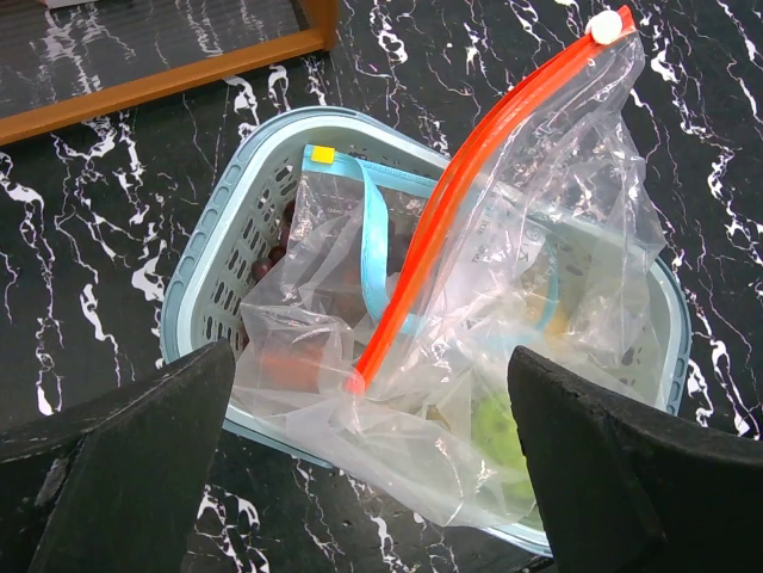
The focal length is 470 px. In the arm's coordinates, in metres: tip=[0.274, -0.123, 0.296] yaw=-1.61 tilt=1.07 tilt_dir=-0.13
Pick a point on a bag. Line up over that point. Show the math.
Bag: pixel (372, 367)
Going straight down, the gripper lands at: (337, 363)
Error right in the picture: about 0.021 m
Error up in the picture: about -0.002 m
Picture right, in the arm's axes = (cos(yaw), sin(yaw)) = (cos(-1.61), sin(-1.61)) = (-0.039, -0.999)
Picture up, in the arm's axes = (-sin(yaw), cos(yaw)) = (0.999, -0.039)
Move = error right * picture right + error up * picture up = 0.021 * (-0.039, -0.999) + (-0.002) * (0.999, -0.039) = (-0.003, -0.021) m
New position = tip + move = (0.274, -0.123) + (-0.003, -0.021) = (0.271, -0.144) m
Length of the move = sqrt((-0.003)^2 + (-0.021)^2) = 0.021 m
Lined up already (within 0.02 m)? 0.021 >= 0.02, so no
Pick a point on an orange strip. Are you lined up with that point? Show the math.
Orange strip: pixel (513, 110)
Going straight down, the gripper lands at: (337, 363)
Error right in the picture: about 0.081 m
Error up in the picture: about 0.123 m
Picture right, in the arm's axes = (cos(yaw), sin(yaw)) = (cos(-1.61), sin(-1.61)) = (-0.039, -0.999)
Picture up, in the arm's axes = (-sin(yaw), cos(yaw)) = (0.999, -0.039)
Move = error right * picture right + error up * picture up = 0.081 * (-0.039, -0.999) + 0.123 * (0.999, -0.039) = (0.120, -0.086) m
New position = tip + move = (0.274, -0.123) + (0.120, -0.086) = (0.394, -0.209) m
Length of the move = sqrt(0.120^2 + (-0.086)^2) = 0.148 m
Lined up (within 0.02 m)? 0.148 >= 0.02, so no
